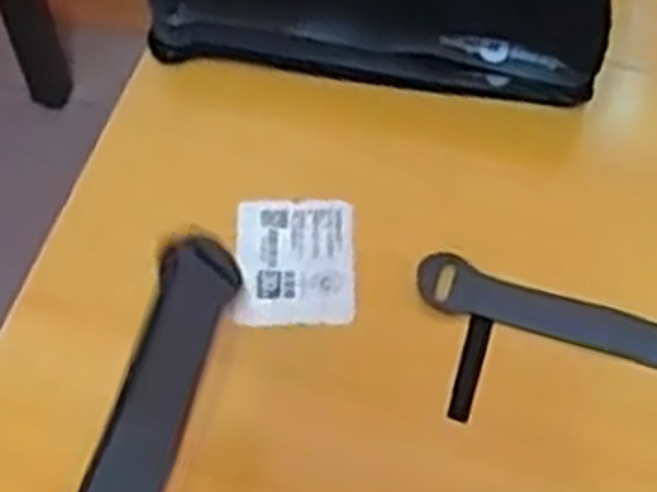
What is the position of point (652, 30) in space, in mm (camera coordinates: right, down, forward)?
(162, -108, 587)

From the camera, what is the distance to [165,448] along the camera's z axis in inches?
13.58

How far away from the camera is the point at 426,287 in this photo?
48.9 centimetres

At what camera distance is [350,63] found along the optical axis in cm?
53.3

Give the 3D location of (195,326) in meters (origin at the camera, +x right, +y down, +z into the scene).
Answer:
(-0.041, 0.025, 0.373)

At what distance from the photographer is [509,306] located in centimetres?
49.3

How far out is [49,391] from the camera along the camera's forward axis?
490 mm

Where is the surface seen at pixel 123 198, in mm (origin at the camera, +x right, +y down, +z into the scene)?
(-90, -21, 527)

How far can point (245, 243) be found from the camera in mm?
503

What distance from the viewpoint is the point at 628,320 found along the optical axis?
49.3 cm

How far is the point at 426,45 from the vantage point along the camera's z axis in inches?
20.61

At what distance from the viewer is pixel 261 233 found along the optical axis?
1.663 feet
